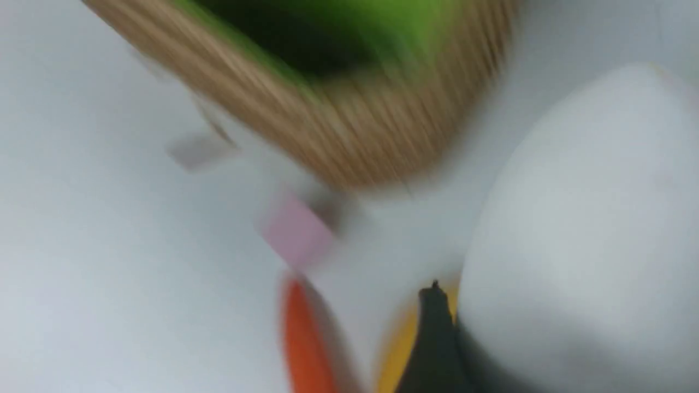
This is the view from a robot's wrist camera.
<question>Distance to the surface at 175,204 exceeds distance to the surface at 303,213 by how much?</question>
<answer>Estimated 5.0 cm.</answer>
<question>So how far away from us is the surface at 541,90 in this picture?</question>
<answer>Estimated at 34.7 cm.</answer>
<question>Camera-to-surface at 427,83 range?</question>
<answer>22.5 cm, roughly.</answer>
